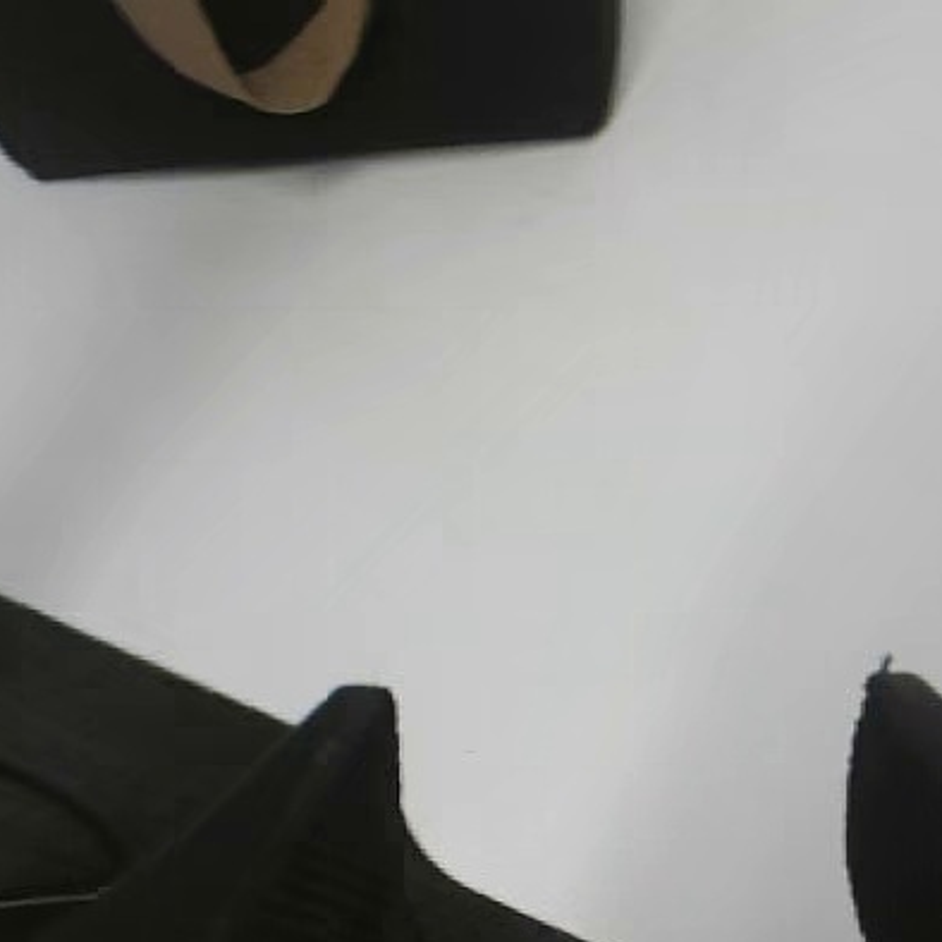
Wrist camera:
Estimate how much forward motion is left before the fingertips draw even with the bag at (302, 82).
0.367 m
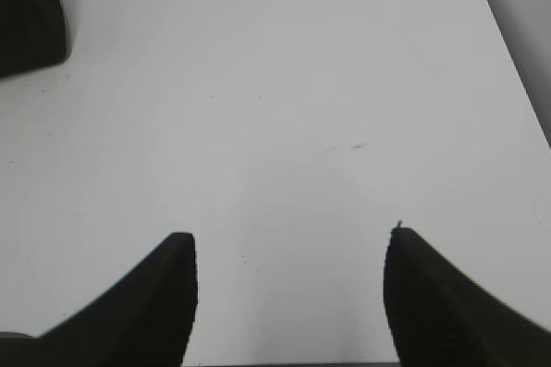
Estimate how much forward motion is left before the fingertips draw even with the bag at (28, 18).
0.328 m
